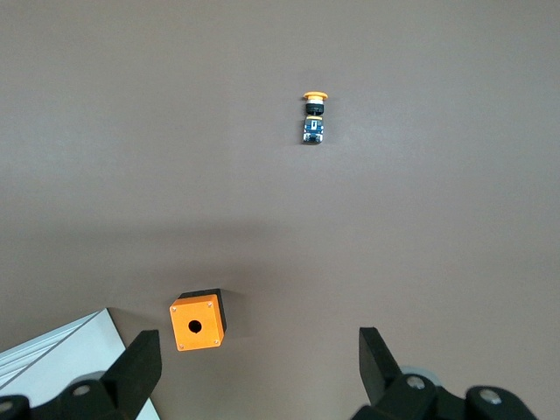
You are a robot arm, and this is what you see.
Query: whats the distance gripper tips -> the orange box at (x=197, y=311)
Answer in a sentence.
Result: The separation between the fingertips and the orange box measures 16.3 inches.
